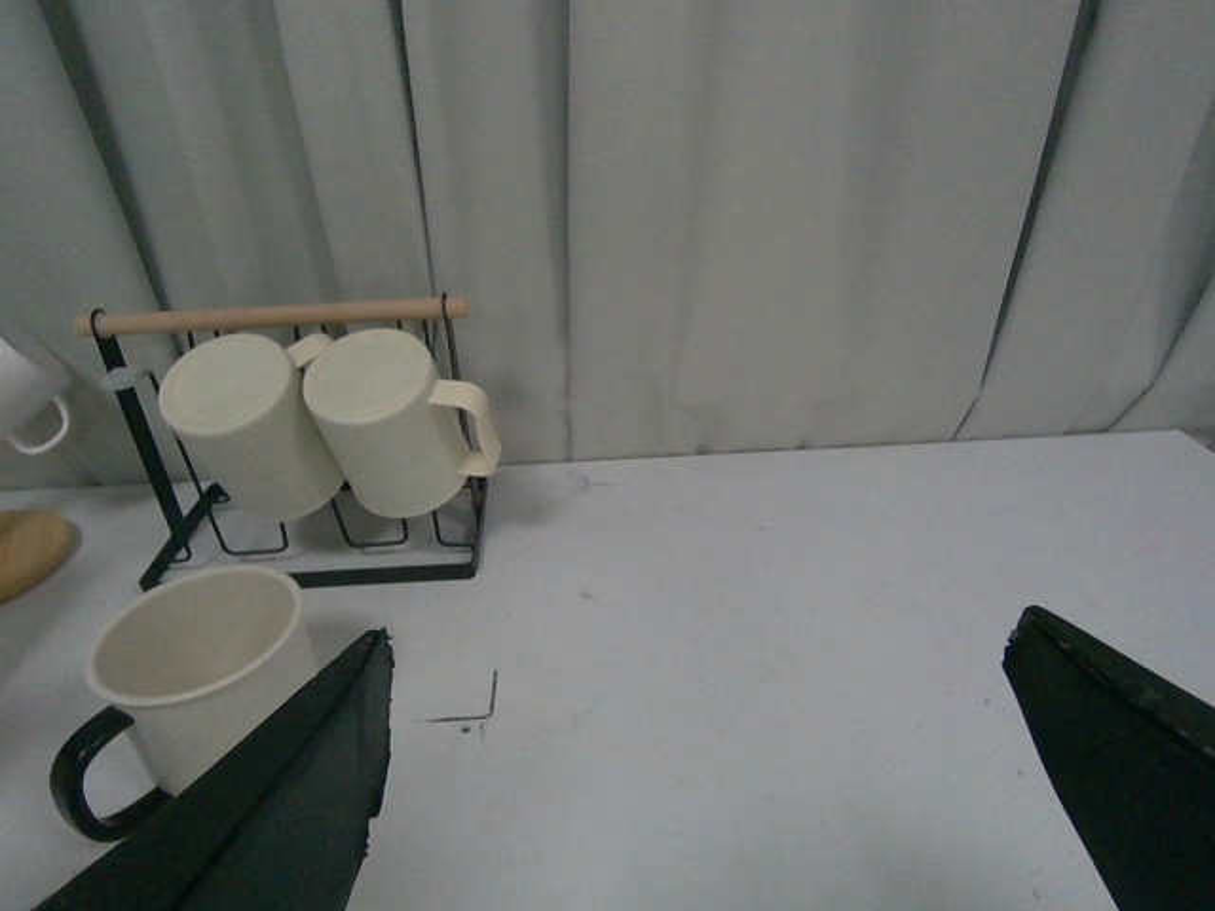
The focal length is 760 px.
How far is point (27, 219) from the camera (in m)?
0.479
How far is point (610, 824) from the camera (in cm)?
35.3
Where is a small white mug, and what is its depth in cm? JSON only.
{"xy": [230, 397], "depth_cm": 40.7}
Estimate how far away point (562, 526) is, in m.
0.561
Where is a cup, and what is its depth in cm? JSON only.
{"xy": [209, 653], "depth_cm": 39.1}
